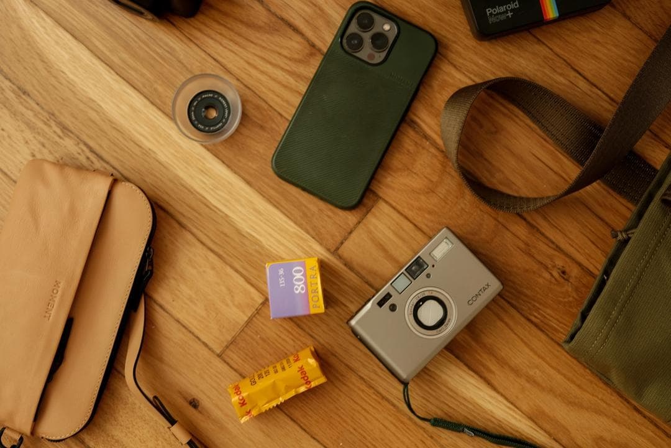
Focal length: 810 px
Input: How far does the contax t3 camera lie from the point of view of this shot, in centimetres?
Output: 59.1 centimetres
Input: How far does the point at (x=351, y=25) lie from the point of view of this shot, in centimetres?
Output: 60.7 centimetres
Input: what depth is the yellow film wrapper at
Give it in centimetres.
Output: 59.5 centimetres
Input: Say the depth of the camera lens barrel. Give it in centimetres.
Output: 58.9 centimetres
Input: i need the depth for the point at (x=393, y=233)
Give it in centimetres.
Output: 61.3 centimetres
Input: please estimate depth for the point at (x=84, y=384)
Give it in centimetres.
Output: 60.5 centimetres
